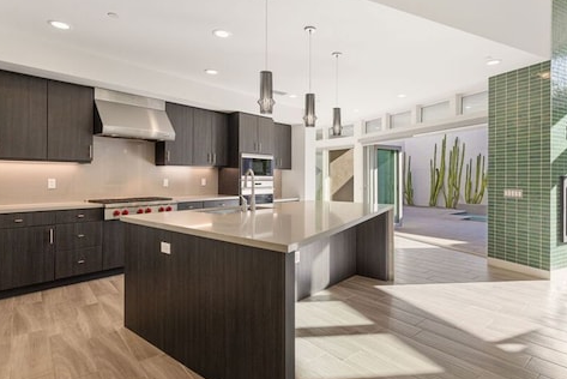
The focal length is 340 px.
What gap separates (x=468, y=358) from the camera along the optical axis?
2.08 metres

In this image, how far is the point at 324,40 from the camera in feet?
11.2

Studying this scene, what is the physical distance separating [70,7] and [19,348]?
8.86ft

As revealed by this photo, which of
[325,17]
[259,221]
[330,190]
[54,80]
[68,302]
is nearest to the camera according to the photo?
[259,221]

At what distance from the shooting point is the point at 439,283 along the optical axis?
356 cm

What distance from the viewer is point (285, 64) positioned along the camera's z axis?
4.18 meters

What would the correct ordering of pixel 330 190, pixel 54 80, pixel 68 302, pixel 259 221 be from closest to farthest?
pixel 259 221 < pixel 68 302 < pixel 54 80 < pixel 330 190

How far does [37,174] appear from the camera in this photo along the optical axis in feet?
14.3

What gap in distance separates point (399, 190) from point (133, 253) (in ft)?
20.7

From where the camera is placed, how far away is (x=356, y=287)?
141 inches

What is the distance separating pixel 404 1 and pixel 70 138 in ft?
13.0

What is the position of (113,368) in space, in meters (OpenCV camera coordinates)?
(-1.03, 1.10, 2.23)

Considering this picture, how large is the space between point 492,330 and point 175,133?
15.1 ft

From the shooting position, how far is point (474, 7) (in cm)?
292

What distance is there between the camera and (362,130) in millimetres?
7638

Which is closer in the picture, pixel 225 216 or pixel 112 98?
pixel 225 216

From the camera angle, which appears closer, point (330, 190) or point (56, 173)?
point (56, 173)

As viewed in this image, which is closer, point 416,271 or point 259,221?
point 259,221

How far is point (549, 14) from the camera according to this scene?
11.5 ft

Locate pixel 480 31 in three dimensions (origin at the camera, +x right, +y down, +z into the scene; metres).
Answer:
(1.86, -1.49, 2.95)

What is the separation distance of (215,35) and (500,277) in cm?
414

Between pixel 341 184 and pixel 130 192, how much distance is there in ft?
17.8

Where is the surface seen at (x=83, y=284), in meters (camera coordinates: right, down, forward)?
(-2.22, 1.06, 4.08)
